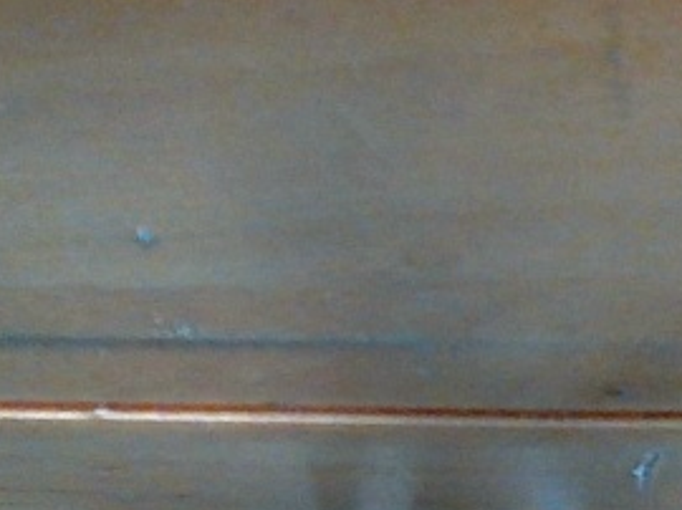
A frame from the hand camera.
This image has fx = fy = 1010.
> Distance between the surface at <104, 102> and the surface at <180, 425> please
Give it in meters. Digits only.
0.028
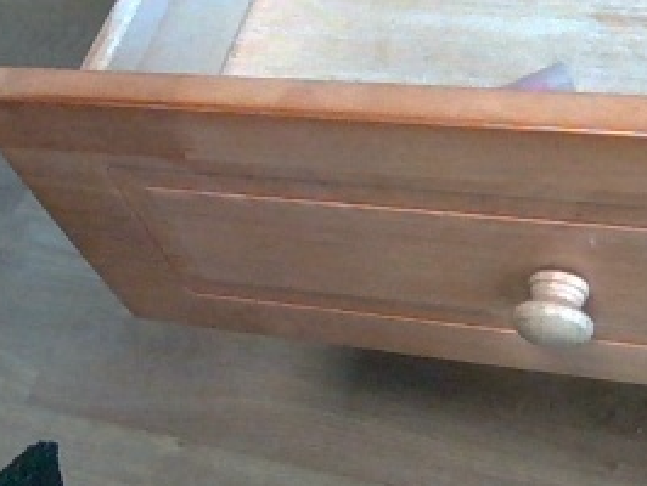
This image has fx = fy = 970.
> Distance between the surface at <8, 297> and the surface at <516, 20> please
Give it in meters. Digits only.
0.534
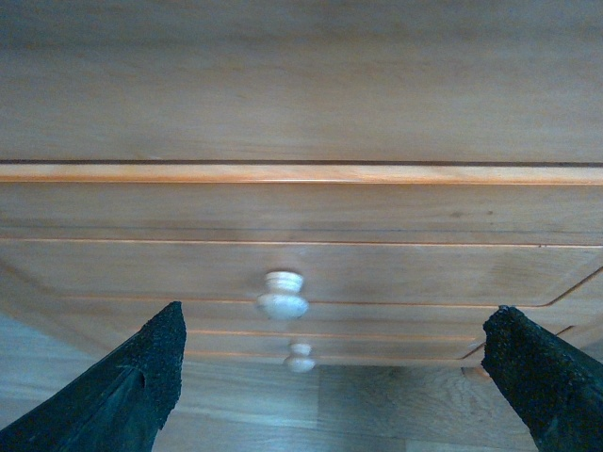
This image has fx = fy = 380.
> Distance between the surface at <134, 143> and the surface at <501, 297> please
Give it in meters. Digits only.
0.185
